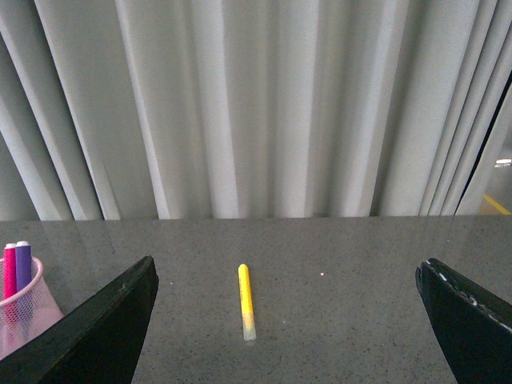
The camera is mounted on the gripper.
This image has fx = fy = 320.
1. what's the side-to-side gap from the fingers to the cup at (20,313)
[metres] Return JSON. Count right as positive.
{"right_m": -0.274}
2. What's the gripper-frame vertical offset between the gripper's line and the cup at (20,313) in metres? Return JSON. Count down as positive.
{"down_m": 0.222}
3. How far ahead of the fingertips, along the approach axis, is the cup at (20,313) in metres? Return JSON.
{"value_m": 0.164}
